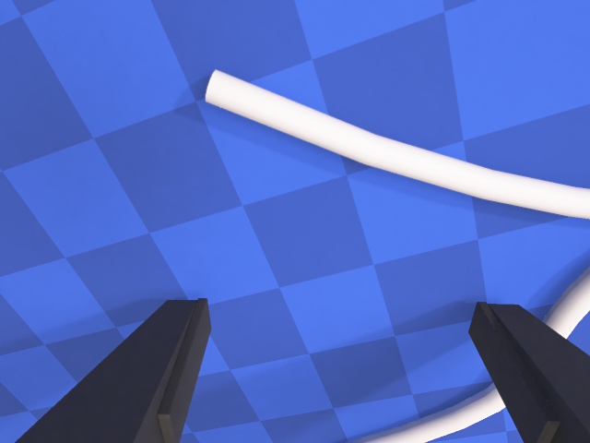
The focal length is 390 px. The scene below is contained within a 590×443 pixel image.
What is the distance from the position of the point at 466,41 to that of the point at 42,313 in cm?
11.9

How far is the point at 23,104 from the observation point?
79mm

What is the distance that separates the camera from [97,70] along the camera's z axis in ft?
0.246

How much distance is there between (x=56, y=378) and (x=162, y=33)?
10.6 centimetres

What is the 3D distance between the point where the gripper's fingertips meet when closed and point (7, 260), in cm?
8.4

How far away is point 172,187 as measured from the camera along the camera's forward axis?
0.086 metres

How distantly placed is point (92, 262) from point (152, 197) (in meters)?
0.026

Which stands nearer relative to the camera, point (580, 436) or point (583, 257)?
point (580, 436)

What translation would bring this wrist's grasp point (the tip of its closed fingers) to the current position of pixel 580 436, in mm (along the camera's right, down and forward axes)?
(34, 11, -34)

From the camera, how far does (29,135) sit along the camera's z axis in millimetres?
82

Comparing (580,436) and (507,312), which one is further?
(507,312)

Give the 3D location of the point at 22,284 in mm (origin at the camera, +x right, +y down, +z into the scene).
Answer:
(-70, 16, 102)

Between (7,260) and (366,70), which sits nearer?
(366,70)

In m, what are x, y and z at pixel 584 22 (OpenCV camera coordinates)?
(0.049, -0.034, 0.067)

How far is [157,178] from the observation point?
85mm

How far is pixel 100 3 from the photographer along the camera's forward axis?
6.9 centimetres

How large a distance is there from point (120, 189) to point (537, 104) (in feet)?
0.284

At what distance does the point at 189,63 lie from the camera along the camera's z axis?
0.241 ft

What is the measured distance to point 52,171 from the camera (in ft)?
0.281

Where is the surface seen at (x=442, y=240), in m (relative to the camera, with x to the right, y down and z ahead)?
(0.033, 0.004, 0.089)

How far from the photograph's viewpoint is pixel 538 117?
75 mm

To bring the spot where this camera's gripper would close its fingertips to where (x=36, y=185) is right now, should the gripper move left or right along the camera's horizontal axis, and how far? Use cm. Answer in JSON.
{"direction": "left", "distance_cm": 6.9}

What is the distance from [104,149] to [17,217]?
0.030 metres
